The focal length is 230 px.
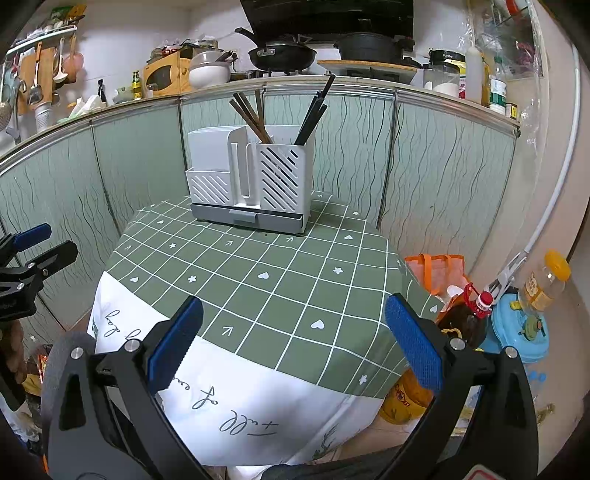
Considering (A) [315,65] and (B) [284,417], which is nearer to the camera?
(B) [284,417]

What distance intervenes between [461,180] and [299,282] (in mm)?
629

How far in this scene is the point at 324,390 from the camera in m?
0.202

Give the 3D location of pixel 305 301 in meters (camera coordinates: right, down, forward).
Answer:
(0.017, 0.085, 0.287)

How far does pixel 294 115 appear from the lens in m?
0.693

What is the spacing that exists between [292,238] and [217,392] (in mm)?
282

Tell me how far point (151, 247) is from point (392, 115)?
715mm

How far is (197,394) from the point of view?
172 millimetres

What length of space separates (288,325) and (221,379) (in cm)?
10.2

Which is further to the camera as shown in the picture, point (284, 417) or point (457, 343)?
point (284, 417)

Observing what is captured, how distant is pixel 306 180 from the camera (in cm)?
36.9

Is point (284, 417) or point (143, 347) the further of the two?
point (284, 417)

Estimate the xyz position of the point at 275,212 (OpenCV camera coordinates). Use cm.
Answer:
(-3.1, -4.2, 40.4)

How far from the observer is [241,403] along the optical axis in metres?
0.173

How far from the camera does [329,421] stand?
0.212 m

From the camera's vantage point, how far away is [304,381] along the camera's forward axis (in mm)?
197

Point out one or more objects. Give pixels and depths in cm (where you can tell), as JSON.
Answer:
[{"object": "green checked cloth", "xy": [266, 273], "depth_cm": 32.7}, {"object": "orange bag", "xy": [439, 270], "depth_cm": 61.5}, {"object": "white slotted utensil holder", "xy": [251, 181], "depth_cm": 38.7}, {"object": "jar", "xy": [546, 284]}, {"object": "blue container", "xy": [520, 332]}]

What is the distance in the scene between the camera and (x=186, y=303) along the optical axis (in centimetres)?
9.7
